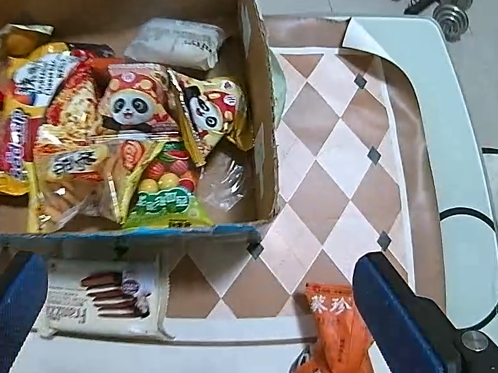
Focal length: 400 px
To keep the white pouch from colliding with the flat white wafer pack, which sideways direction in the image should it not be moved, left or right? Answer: left
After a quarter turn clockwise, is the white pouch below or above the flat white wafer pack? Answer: below
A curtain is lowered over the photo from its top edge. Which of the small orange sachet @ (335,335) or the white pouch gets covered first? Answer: the white pouch
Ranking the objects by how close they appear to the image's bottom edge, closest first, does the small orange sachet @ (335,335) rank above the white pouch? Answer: yes
